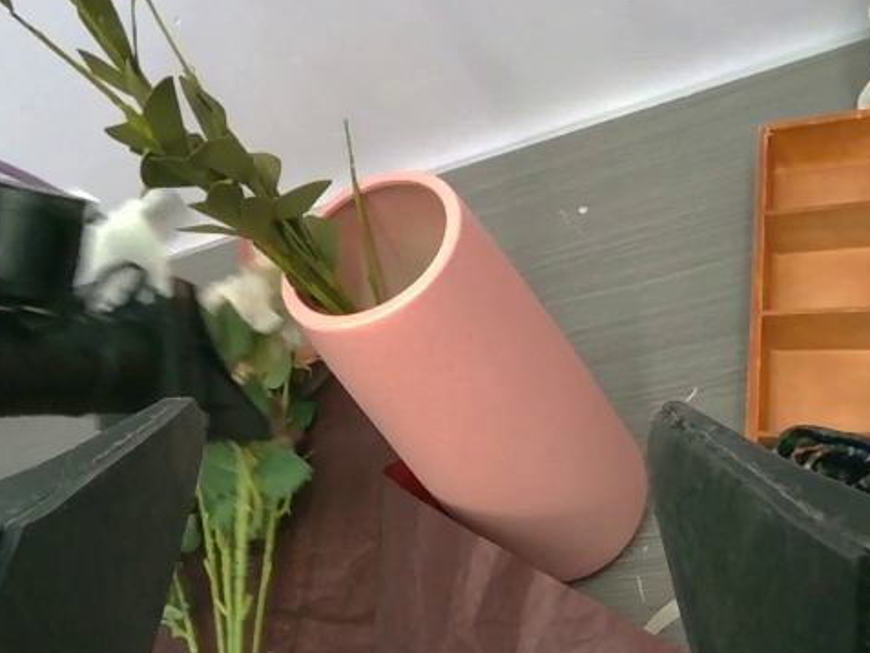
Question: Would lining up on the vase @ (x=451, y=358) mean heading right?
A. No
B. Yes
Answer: B. Yes

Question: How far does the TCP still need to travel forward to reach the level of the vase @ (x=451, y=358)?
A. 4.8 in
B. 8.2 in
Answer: A. 4.8 in

